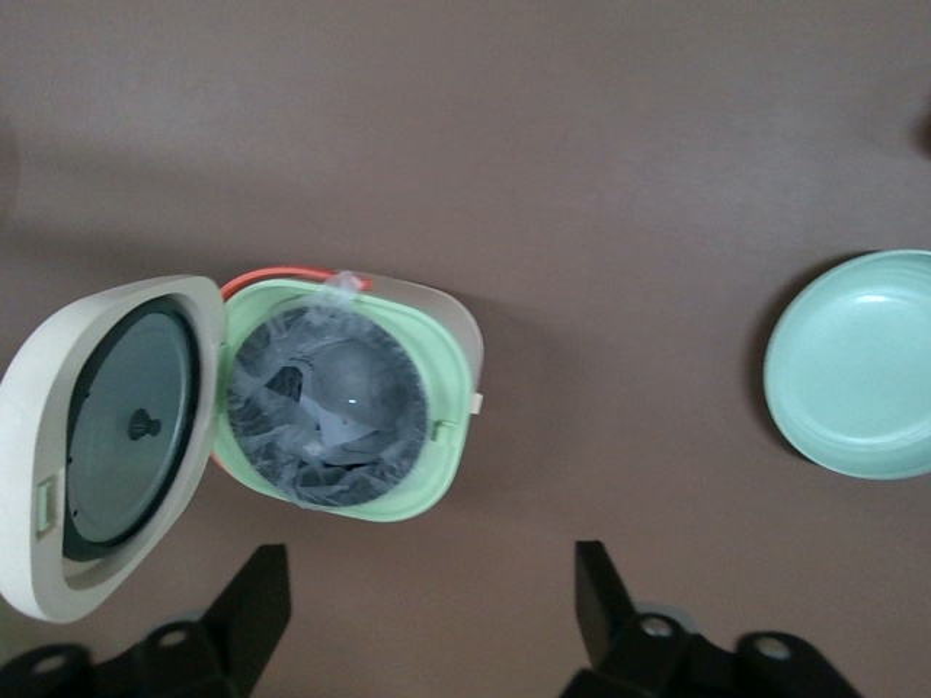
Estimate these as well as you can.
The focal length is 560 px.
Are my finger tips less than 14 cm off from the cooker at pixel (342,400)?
no
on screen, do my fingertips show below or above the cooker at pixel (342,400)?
below
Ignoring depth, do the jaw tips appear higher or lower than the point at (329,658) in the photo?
higher
